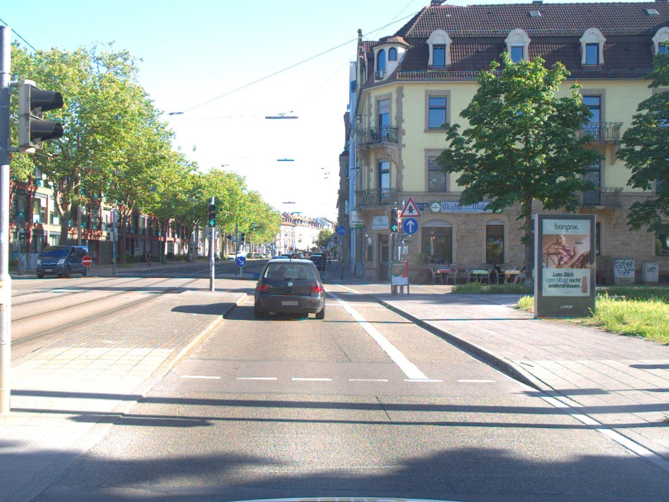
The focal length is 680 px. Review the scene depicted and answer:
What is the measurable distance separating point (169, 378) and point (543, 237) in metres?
10.4

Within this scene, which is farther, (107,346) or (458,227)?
(458,227)

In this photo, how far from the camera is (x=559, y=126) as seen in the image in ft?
85.3

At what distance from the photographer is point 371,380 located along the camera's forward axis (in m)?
8.55

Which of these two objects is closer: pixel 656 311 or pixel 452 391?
pixel 452 391

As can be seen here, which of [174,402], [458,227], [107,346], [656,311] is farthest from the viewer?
[458,227]

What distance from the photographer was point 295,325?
15.0 meters

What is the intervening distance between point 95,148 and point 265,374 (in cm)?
4592

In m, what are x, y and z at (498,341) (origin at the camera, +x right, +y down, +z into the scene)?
(2.85, 1.51, 11.82)

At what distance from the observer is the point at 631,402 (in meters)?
7.40

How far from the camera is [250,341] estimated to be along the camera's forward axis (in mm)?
11942

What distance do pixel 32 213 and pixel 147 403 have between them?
5785cm

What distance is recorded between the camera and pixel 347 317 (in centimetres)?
1718

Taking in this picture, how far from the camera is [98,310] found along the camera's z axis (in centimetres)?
1787

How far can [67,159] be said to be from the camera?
54.0 m

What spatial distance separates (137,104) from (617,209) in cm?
3738

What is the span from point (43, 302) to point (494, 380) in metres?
16.4

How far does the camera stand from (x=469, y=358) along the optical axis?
10482mm

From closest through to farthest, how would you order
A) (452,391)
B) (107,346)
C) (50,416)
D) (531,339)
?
(50,416)
(452,391)
(107,346)
(531,339)

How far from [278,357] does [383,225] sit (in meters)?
30.8

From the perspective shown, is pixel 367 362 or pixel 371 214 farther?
pixel 371 214

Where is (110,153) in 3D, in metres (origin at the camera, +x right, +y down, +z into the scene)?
(-17.36, -7.18, 51.86)

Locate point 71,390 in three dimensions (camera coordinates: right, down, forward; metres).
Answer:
(-2.89, 1.45, 7.35)
